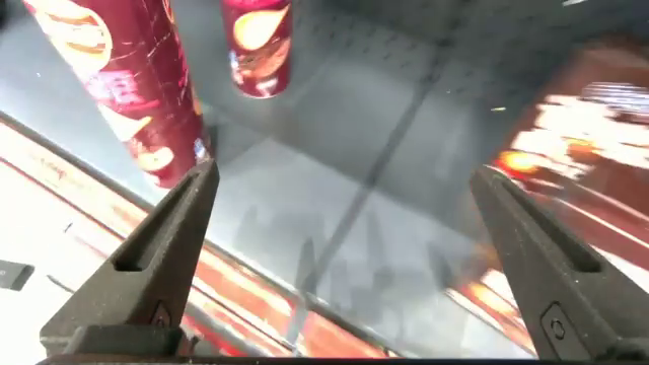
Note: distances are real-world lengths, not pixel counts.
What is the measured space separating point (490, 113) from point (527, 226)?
0.364 meters

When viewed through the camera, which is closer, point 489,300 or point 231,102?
point 489,300

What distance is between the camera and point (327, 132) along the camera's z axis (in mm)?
384

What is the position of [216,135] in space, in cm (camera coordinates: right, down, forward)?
(-11.6, -5.2, 36.6)

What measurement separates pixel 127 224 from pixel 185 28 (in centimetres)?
31.0

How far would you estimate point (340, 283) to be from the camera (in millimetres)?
283

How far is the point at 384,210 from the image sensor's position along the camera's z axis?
32.9cm

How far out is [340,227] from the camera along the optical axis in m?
0.314

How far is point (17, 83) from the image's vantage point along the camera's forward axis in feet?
1.260

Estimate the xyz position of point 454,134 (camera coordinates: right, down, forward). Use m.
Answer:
(0.162, -0.058, 0.402)

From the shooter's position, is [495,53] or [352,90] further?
[352,90]

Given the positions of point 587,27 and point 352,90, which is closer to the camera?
point 587,27

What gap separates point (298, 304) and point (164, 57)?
20.7cm

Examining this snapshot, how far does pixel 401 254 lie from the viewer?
0.994 feet

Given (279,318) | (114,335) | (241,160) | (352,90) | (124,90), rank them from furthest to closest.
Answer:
(352,90)
(241,160)
(279,318)
(124,90)
(114,335)

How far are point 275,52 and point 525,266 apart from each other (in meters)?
0.331

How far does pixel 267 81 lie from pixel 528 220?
13.56 inches

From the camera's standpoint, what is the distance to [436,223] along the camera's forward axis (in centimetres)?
32.6

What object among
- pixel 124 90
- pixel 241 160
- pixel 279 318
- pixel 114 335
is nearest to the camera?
pixel 114 335

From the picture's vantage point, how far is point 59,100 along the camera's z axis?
1.226 feet

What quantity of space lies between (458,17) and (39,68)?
49.3cm

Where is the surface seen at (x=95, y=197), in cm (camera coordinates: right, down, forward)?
(-21.1, 1.4, 30.9)

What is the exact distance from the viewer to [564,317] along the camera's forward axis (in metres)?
0.075
